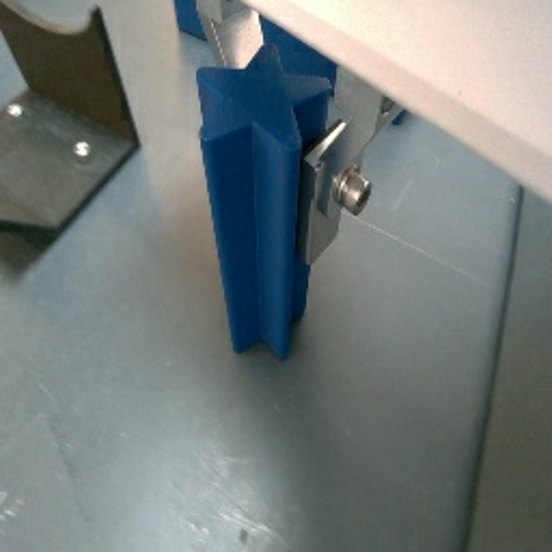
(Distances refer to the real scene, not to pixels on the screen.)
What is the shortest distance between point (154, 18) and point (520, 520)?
15.94 inches

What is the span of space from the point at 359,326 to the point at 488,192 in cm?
12.3

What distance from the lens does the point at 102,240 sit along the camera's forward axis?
0.693 feet

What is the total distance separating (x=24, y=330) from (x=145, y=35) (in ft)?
0.809

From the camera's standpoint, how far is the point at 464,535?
0.137m

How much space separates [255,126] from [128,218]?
0.471 ft

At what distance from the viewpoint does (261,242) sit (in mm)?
132

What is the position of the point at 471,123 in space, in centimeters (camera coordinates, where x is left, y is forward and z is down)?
(-3.9, 6.4, -2.2)

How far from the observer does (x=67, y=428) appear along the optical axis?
0.524 feet

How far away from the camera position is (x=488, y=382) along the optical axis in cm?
16.5

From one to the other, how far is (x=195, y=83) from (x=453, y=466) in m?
0.276

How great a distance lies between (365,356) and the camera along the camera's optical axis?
0.173 m

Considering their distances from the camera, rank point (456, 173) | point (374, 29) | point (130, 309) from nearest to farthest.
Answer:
point (374, 29), point (130, 309), point (456, 173)

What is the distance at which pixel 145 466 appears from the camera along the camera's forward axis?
0.151 m

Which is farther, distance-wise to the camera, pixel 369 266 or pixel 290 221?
pixel 369 266

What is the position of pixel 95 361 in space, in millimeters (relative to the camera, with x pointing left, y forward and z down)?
(91, 175, 33)

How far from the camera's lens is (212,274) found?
0.198 metres

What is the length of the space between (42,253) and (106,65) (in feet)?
0.318

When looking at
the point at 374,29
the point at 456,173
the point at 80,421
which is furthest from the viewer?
the point at 456,173

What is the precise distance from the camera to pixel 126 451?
15.4cm

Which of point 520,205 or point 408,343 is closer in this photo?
point 408,343

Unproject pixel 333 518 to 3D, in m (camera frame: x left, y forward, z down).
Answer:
(-0.027, 0.141, 0.077)

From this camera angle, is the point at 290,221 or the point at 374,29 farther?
the point at 290,221
